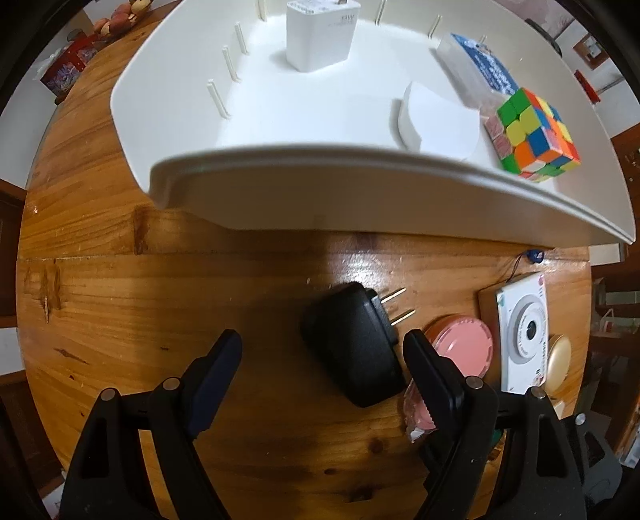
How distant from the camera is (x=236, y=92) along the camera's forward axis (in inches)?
4.95

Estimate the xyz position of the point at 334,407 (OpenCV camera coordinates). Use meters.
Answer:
(0.007, 0.076, 0.119)

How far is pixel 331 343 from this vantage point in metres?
0.098

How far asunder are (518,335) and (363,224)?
0.369ft

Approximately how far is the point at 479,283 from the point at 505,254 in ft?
0.108

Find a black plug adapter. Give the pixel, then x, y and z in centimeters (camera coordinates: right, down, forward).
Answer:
(355, 343), at (1.4, 3.2, 9.8)

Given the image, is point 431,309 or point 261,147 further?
point 431,309

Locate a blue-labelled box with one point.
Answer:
[480,67]

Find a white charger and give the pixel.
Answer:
[320,34]

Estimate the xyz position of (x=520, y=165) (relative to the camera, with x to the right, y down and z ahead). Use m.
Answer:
(0.140, -0.072, 0.119)

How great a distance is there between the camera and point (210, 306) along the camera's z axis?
11.8 centimetres

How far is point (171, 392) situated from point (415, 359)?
9.6 centimetres

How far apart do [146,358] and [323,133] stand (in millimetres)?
170

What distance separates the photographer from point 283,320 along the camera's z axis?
0.396 feet

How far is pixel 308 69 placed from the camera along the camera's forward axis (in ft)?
0.429

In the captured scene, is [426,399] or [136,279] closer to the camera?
[426,399]

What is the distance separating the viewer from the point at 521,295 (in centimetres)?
11.1

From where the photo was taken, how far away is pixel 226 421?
0.113 meters

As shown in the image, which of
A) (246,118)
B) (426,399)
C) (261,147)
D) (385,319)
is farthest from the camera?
(246,118)

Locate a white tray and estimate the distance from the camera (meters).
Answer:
(360, 192), 0.060 meters

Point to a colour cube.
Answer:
[534,133]

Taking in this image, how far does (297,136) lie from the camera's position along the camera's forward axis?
0.127m
